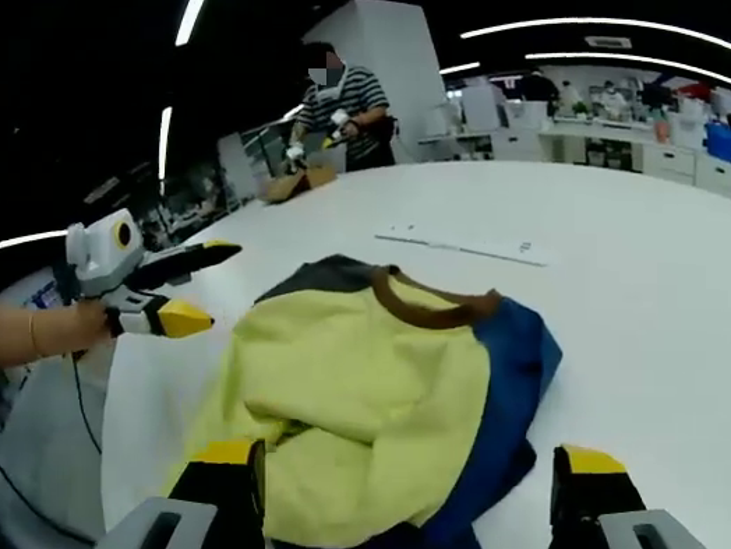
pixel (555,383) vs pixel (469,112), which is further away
Pixel (469,112)
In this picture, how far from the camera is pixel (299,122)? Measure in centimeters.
About 154.5 centimeters
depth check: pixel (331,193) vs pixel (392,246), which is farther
Pixel (331,193)
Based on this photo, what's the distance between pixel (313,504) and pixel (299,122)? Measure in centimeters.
About 178.7 centimeters
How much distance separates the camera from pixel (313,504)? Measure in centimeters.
About 12.2 centimeters
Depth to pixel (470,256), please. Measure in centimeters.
About 35.7 centimeters
